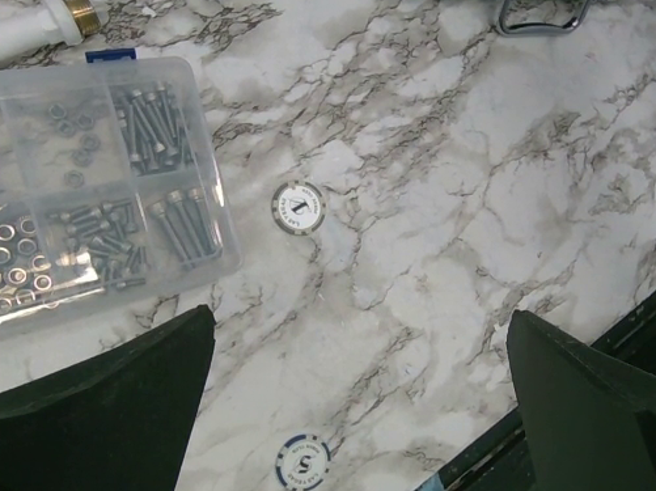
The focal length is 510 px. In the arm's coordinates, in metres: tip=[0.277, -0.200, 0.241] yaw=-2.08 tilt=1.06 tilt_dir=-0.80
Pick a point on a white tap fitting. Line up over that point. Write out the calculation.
White tap fitting: at (68, 20)
Spot straight below the gripper: (224, 320)
Error right in the picture ≈ -0.099 m
Error up in the picture ≈ 0.174 m
Picture right, in the arm's axes = (cos(yaw), sin(yaw)) = (cos(-2.08), sin(-2.08)) = (-0.487, -0.873)
Picture up, in the arm's axes = (-sin(yaw), cos(yaw)) = (0.873, -0.487)
Move = error right * picture right + error up * picture up = -0.099 * (-0.487, -0.873) + 0.174 * (0.873, -0.487) = (0.200, 0.002) m
New position = tip + move = (0.277, -0.200) + (0.200, 0.002) = (0.477, -0.198) m
Length of the move = sqrt(0.200^2 + 0.002^2) = 0.200 m
Lined up to begin with (within 0.02 m)? 0.200 >= 0.02, so no
